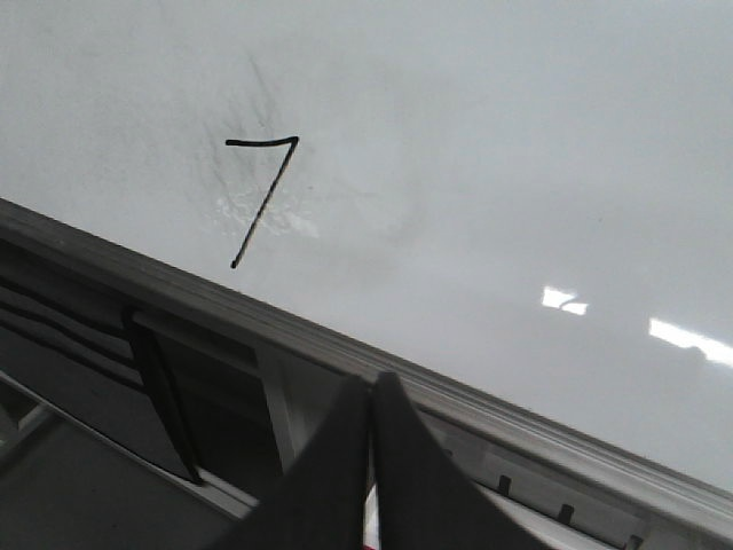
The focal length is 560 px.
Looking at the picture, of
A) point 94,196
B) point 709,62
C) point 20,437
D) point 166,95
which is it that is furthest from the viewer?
point 20,437

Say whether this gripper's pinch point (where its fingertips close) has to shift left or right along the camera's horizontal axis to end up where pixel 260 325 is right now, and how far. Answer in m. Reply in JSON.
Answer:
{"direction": "left", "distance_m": 0.062}

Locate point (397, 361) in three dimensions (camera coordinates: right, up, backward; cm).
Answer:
(1.3, -4.9, -27.9)

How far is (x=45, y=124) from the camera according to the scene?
1.246 feet

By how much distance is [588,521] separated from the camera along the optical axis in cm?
34.4

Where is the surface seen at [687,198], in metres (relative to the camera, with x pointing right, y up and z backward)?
(0.128, 0.026, -0.229)

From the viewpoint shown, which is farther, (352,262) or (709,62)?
(352,262)

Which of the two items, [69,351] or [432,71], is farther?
[69,351]

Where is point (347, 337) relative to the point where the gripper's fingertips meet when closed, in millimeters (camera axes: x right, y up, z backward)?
(-13, -7, -174)

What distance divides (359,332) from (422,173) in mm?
87

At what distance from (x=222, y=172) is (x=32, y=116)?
0.534 feet

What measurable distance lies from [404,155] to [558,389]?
0.132 metres

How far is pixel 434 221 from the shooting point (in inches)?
10.77

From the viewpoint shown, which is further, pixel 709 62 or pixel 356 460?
pixel 709 62

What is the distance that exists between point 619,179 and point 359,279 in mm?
130

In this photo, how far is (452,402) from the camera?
266 mm

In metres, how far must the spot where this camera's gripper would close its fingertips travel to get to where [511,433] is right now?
0.157

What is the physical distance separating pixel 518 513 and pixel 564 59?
0.278 meters

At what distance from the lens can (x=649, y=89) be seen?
23.4 cm

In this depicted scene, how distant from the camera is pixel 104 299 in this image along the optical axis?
484mm

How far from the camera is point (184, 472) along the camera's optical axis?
0.648 meters

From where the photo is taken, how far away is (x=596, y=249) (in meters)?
0.243

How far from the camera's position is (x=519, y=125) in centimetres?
25.6

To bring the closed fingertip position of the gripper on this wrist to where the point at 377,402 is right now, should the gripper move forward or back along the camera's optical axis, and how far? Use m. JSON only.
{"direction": "back", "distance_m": 0.020}

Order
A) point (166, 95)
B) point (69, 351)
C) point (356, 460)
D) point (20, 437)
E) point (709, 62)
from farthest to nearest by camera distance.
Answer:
1. point (20, 437)
2. point (69, 351)
3. point (166, 95)
4. point (709, 62)
5. point (356, 460)

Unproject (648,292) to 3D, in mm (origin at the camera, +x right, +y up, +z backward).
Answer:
(115, -12, -235)

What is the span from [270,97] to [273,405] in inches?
9.49
